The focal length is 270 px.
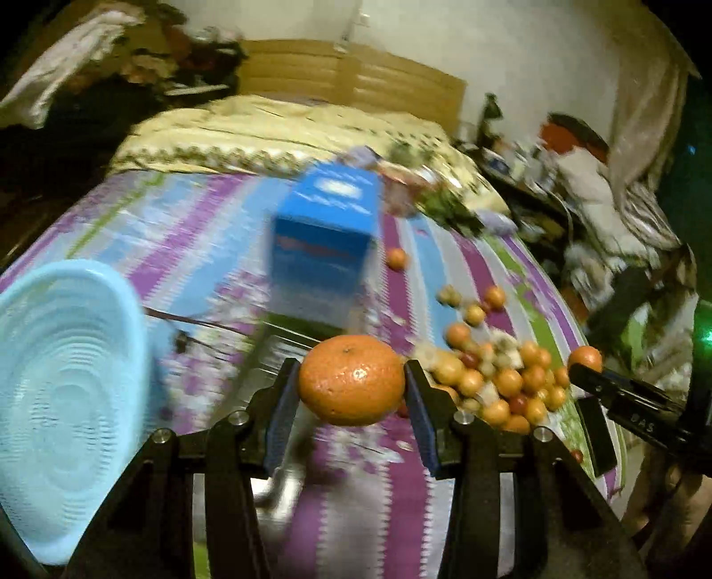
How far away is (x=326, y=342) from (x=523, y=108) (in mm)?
2151

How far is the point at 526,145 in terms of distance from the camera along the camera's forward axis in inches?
51.20

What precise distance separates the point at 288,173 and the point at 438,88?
4.365 feet

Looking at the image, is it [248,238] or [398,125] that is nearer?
[248,238]

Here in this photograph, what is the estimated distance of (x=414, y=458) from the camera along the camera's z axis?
0.26 meters

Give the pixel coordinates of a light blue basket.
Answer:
(66, 401)

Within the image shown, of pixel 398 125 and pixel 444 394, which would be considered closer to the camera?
pixel 444 394

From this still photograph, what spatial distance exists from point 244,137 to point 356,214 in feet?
2.51

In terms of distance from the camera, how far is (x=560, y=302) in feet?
1.77

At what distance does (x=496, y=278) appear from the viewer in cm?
54.7

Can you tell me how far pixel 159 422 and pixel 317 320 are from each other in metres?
0.21

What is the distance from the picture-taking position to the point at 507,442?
0.07 meters

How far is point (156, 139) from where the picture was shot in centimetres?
62.3

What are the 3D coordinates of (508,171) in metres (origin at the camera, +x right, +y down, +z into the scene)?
(0.809, -0.661, 1.171)

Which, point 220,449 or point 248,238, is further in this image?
point 248,238

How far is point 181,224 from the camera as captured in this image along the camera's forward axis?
0.47 meters

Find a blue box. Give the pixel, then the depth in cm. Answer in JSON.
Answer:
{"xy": [324, 249], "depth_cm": 20.1}

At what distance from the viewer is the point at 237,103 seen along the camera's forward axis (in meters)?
0.99

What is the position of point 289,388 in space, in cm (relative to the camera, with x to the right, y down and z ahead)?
(-2.5, 3.5, 9.8)
